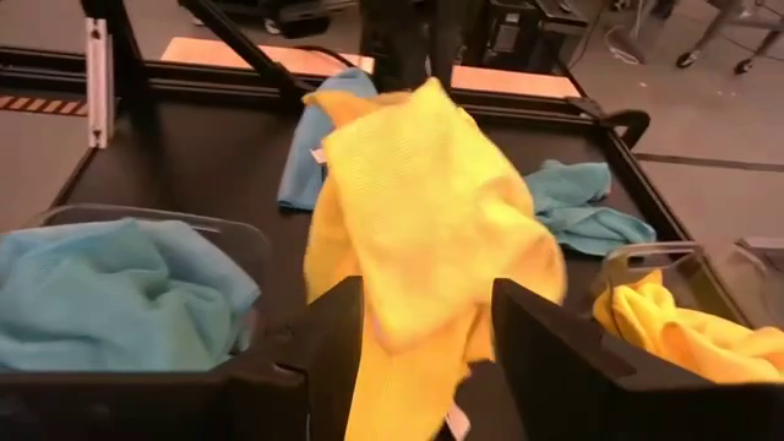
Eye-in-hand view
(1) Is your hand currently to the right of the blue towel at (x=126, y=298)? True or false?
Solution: True.
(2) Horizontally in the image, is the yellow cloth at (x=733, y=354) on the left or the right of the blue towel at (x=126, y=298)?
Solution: right
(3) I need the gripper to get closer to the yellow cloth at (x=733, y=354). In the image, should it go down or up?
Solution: down
